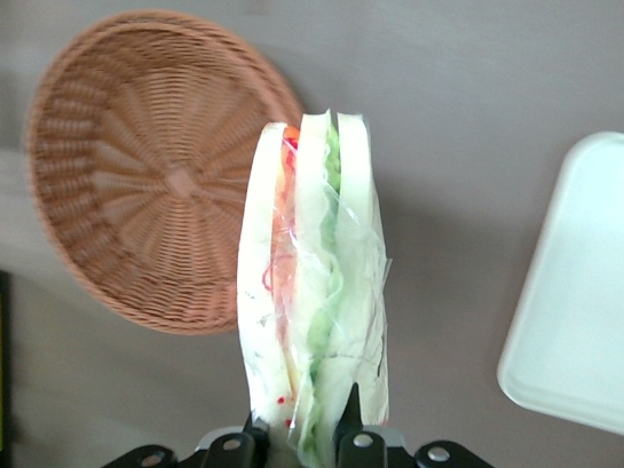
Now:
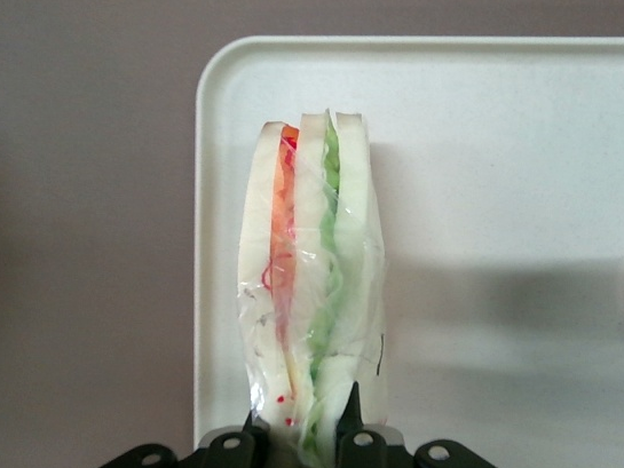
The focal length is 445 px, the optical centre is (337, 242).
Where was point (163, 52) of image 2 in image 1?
[540, 123]
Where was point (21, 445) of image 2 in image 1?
hidden
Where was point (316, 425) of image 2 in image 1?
moved
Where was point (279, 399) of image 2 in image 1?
moved
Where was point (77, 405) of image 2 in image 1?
[410, 333]
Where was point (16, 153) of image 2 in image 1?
[411, 169]
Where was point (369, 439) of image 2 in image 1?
on the gripper
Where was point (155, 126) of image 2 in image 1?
[520, 170]
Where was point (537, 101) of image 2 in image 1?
out of view
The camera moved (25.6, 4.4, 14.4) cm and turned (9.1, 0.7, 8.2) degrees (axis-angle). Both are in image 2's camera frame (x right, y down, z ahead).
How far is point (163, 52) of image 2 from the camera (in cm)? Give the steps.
Same point in image 1: (540, 123)
Lens distortion: small
Corrected for the turn = (540, 123) rotated by (-9.1, -0.7, -8.2) degrees = (513, 170)
Shift in x = 513 - 163 = 350 px
Pixels from centre = 513 - 337 = 176 px
Depth = (focal length * move right - pixels from centre * move ahead) / shift = (445 * 25.6 - 176 * 14.4) / 350 = (11392 - 2534.4) / 350 = 8857.6 / 350 = 25.3 cm
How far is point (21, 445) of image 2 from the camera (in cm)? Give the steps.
Same point in image 1: hidden, so can't triangulate
Estimated depth: about 29.9 cm
